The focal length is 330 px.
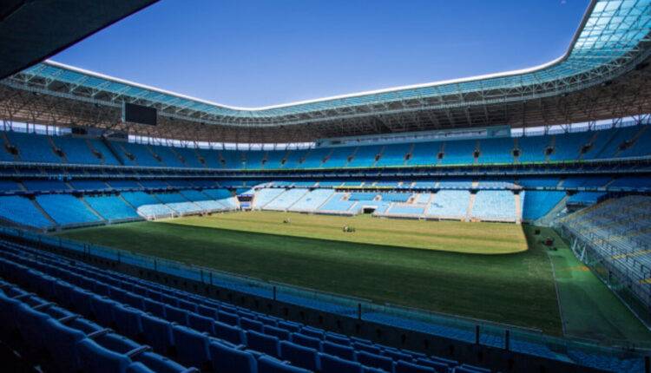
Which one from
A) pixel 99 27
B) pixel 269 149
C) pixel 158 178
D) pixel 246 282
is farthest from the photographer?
pixel 269 149

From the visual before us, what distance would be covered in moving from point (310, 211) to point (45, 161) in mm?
33620

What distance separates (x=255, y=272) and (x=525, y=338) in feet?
40.1

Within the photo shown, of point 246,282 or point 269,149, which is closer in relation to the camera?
point 246,282

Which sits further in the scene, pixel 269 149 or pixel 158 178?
pixel 269 149

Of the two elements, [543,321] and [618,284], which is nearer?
[543,321]

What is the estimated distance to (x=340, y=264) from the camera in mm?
18219

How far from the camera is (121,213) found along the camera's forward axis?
38.2 m

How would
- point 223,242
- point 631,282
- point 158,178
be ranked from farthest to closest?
point 158,178 → point 223,242 → point 631,282

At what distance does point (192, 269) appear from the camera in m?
11.8

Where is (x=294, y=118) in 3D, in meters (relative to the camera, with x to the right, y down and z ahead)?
(-4.94, -10.92, 52.41)

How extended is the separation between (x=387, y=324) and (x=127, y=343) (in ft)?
18.8

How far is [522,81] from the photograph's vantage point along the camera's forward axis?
3397 cm

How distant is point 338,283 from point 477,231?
2065cm

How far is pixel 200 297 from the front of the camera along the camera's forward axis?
9.30 metres

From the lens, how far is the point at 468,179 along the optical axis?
47594 millimetres

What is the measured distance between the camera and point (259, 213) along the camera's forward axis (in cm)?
4688

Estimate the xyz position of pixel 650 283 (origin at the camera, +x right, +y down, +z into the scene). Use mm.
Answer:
(12300, 3662, 12375)

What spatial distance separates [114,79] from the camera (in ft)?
107

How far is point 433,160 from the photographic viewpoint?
51125 mm

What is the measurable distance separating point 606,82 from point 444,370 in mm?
36604

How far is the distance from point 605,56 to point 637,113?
20.5 metres

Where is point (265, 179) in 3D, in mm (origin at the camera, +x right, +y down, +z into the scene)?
(-11851, -1449, 64250)
